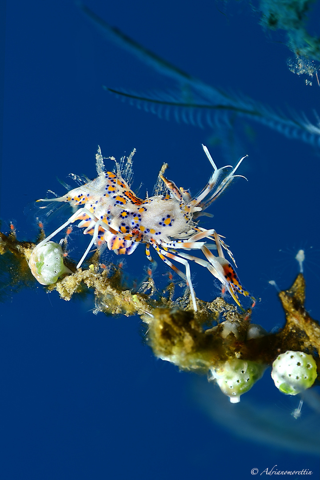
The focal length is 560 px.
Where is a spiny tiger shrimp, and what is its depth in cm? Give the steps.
Pixel: (153, 221)
Endpoints: (40, 199), (228, 247)
Apparent size = √((228 − 40)² + (247 − 199)²) = 194 px
Physical size ≈ 1.8 cm
Distance = focal length × physical size ÷ apparent size = 560 × 1.8 ÷ 194 = 5.2 cm
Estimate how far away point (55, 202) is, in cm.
5.6
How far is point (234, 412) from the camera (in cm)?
5.1
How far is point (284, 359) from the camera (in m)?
0.044
